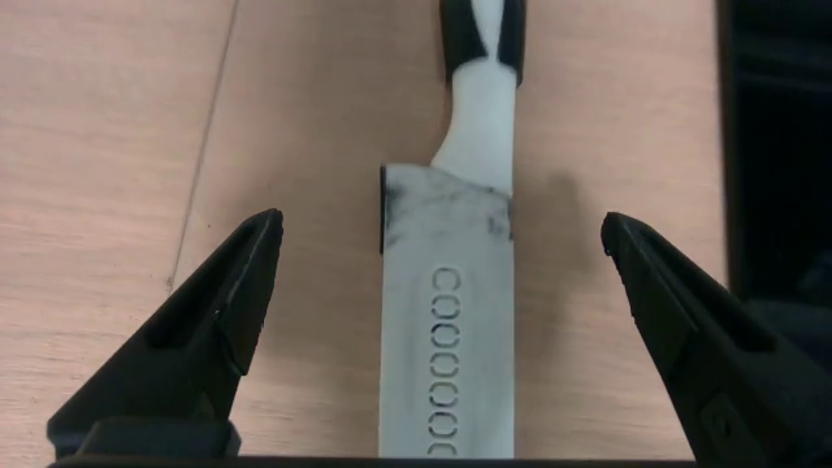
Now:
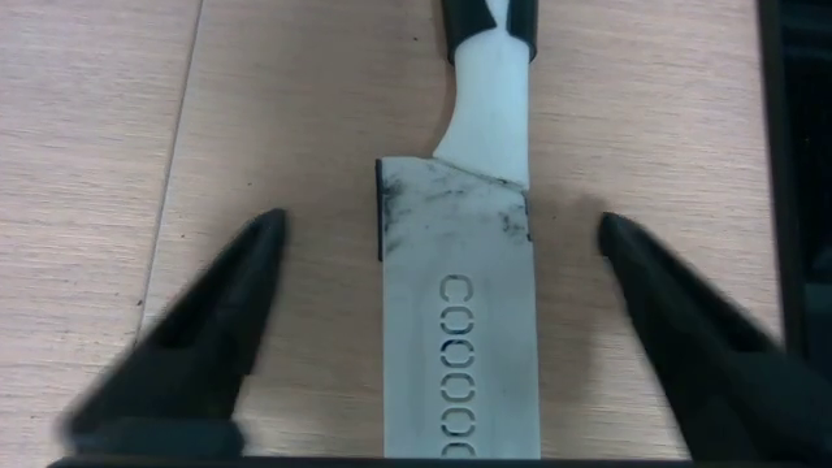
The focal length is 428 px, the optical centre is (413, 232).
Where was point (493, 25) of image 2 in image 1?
[485, 54]
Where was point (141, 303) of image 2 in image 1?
[170, 284]
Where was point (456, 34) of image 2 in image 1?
[454, 60]
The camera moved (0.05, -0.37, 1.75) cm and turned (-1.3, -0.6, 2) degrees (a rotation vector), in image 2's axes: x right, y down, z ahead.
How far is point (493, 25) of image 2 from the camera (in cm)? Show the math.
In image 1: (485, 54)
Lens distortion: small
Corrected for the turn = (485, 54) rotated by (1.3, 0.6, -2) degrees = (484, 40)
Disparity in y = 40 − 25 = 15 px
Pixels from centre = 40 − 232 = -192 px
Depth = (focal length × move down − pixels from centre × move ahead) ÷ disparity = (428 × (-0.37) − (-192) × 1.75) ÷ 15 = (-158.36 − (-336)) ÷ 15 = 177.64 ÷ 15 = 11.8 cm
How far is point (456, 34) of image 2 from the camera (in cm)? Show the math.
In image 1: (454, 60)
Lens distortion: small
Corrected for the turn = (454, 60) rotated by (1.3, 0.6, -2) degrees = (453, 47)
Disparity in y = 47 − 34 = 13 px
Pixels from centre = 47 − 232 = -185 px
Depth = (focal length × move down − pixels from centre × move ahead) ÷ disparity = (428 × (-0.37) − (-185) × 1.75) ÷ 13 = (-158.36 − (-323.75)) ÷ 13 = 165.39 ÷ 13 = 12.7 cm
